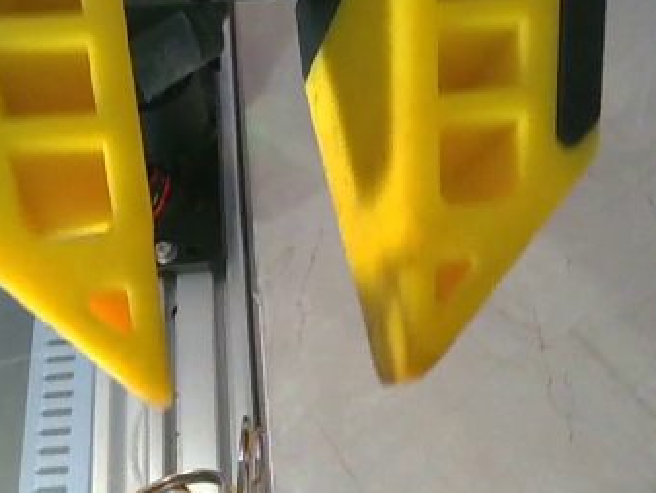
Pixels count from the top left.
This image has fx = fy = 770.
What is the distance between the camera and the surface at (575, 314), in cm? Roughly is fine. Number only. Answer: 43
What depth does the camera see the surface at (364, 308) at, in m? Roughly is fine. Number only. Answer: 0.12
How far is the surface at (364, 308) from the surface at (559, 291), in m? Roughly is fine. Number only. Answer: 0.34
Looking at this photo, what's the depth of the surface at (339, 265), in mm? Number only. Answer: 451
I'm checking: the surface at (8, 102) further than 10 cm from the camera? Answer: No
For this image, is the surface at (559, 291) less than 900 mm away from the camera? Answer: Yes
